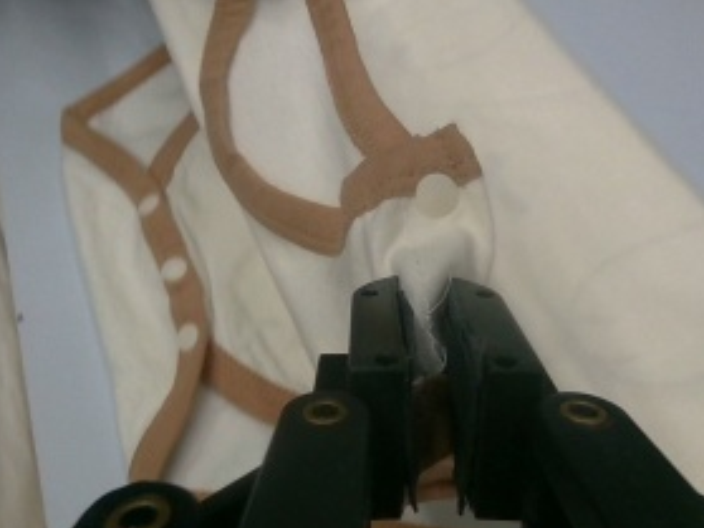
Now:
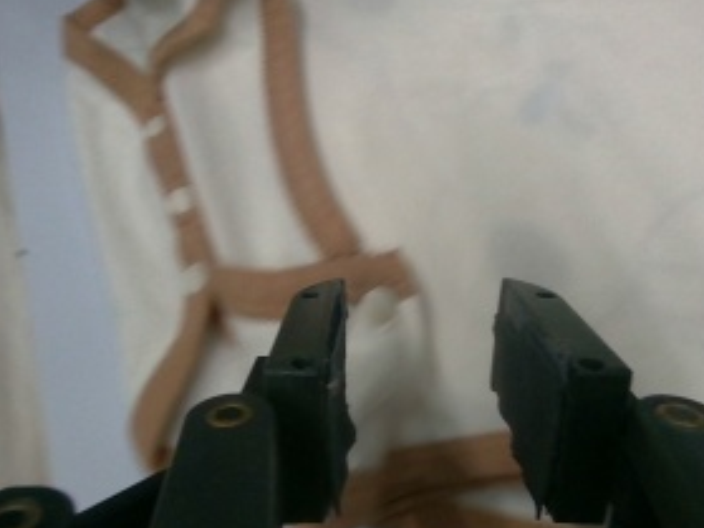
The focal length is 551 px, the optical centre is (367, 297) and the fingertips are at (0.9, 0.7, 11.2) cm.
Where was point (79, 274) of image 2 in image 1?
[77, 337]
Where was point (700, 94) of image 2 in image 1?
[608, 180]
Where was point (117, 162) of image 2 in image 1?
[113, 239]
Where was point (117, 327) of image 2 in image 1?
[115, 382]
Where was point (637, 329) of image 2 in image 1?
[571, 369]
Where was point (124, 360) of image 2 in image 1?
[121, 411]
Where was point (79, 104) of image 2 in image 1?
[76, 186]
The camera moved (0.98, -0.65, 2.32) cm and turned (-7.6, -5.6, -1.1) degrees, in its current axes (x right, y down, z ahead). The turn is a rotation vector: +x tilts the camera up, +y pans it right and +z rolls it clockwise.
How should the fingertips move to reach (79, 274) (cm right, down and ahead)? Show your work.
In image 1: (77, 337)
Lens distortion: small
With the camera's turn undone = (77, 337) rotated by (7.6, 5.6, 1.1) degrees = (143, 259)
Disparity in x = 143 − 79 = 64 px
Pixels from centre = 143 − 367 = -224 px
Depth = (focal length × move right − pixels from centre × move ahead) ÷ disparity = (551 × 0.98 − (-224) × 2.32) ÷ 64 = (539.98 − (-519.68)) ÷ 64 = 1059.66 ÷ 64 = 16.6 cm
Right of the camera = (x − centre x) × depth ÷ focal length = (79 − 367) × 16.6 ÷ 551 = -8.7 cm
Down from the camera = (y − centre y) × depth ÷ focal length = (274 − 297) × 16.6 ÷ 551 = -0.7 cm
Offset = (right, down, depth) − fingertips = (-8.7, -0.7, 16.6) − (0.9, 0.7, 11.2) = (-9.6, -1.4, 5.4) cm
Would the fingertips close on that exact spot? no
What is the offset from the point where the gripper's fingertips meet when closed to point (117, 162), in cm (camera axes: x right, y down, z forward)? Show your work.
In image 1: (113, 239)
Lens distortion: small
With the camera's turn undone = (113, 239) rotated by (7.6, 5.6, 1.1) degrees = (173, 163)
Disparity in x = 173 − 117 = 56 px
Pixels from centre = 173 − 367 = -194 px
Depth = (focal length × move right − pixels from centre × move ahead) ÷ disparity = (551 × 0.98 − (-194) × 2.32) ÷ 56 = (539.98 − (-450.08)) ÷ 56 = 990.06 ÷ 56 = 17.7 cm
Right of the camera = (x − centre x) × depth ÷ focal length = (117 − 367) × 17.7 ÷ 551 = -8.0 cm
Down from the camera = (y − centre y) × depth ÷ focal length = (162 − 297) × 17.7 ÷ 551 = -4.3 cm
Offset = (right, down, depth) − fingertips = (-8.0, -4.3, 17.7) − (0.9, 0.7, 11.2) = (-8.9, -5.0, 6.5) cm
Would the fingertips close on that exact spot? no
